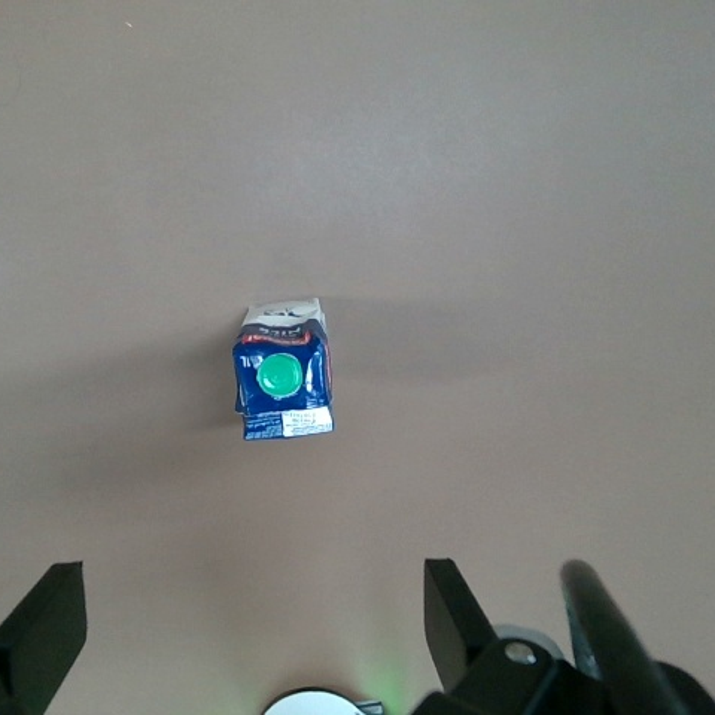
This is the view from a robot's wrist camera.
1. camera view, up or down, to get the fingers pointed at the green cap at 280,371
up
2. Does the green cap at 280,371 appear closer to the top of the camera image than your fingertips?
yes
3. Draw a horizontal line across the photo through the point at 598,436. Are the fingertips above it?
no
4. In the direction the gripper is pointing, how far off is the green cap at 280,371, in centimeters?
26.4
